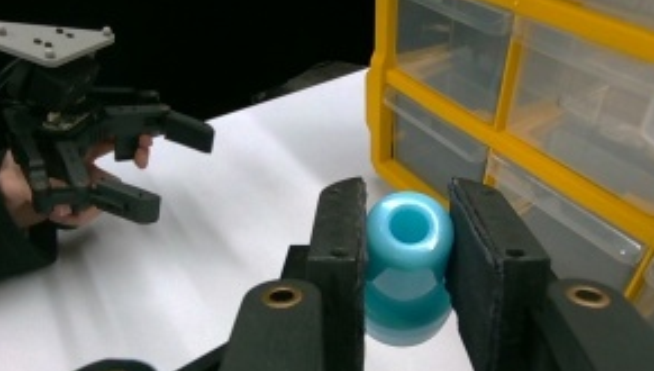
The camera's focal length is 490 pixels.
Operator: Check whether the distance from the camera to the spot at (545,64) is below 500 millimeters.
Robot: Yes
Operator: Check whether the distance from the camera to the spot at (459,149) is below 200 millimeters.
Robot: No
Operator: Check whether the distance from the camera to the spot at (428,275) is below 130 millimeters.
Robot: Yes
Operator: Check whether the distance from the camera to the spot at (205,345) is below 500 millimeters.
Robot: Yes
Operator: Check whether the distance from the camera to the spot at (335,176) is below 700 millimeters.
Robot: Yes
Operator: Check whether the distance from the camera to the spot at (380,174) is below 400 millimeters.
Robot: No
